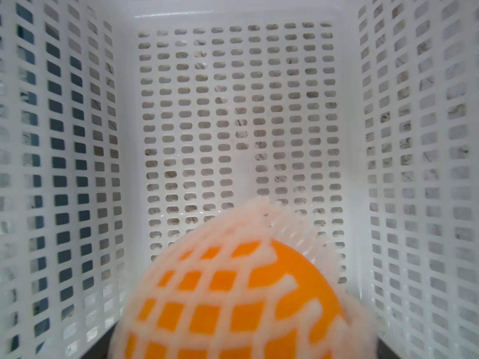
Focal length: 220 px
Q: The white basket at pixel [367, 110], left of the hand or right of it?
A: right
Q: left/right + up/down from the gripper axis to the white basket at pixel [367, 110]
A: right by 100 mm / up by 64 mm
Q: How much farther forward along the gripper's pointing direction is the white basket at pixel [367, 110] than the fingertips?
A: 118 mm
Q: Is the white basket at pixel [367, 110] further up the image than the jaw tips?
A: yes
